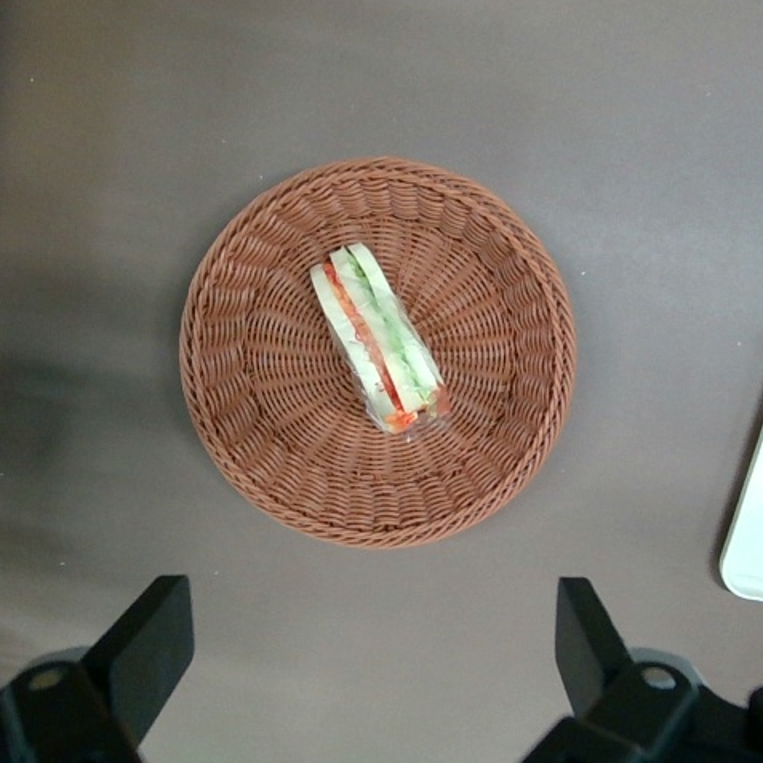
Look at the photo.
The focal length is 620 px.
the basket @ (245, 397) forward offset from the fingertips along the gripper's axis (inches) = 13
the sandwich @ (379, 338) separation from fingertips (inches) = 11
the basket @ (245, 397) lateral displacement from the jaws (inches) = left: 5
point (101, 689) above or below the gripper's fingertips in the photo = below
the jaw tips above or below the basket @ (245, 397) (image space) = below
